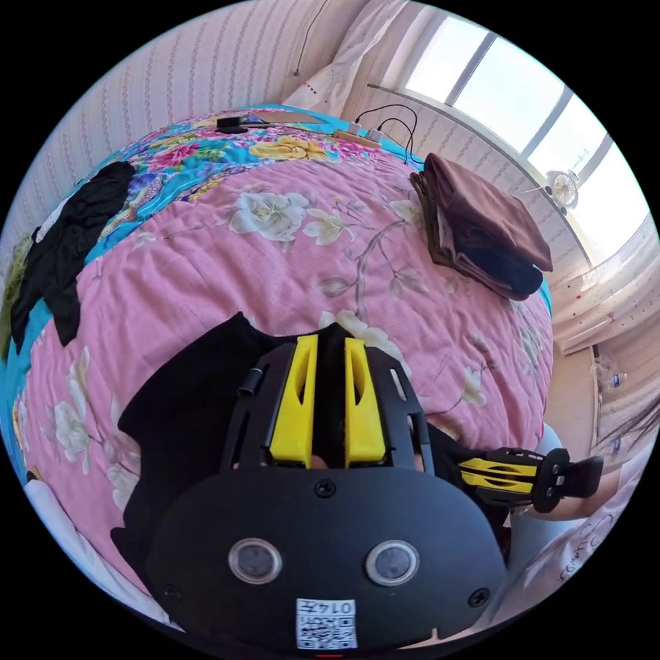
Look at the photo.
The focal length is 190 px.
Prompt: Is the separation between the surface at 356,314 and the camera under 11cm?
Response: nope

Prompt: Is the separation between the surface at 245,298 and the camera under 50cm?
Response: yep

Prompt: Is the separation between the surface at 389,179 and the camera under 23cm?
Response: nope

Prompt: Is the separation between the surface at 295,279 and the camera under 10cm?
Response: nope

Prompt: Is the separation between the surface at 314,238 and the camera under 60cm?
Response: yep

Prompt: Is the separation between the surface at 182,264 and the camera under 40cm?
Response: yep

